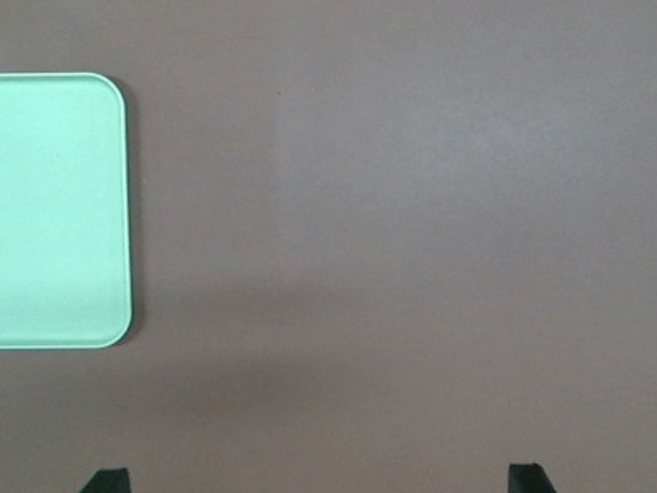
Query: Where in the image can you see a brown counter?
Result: (x=523, y=172)
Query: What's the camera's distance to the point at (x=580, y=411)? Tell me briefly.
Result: Seen from the camera, the point at (x=580, y=411) lies at a depth of 0.626 m.
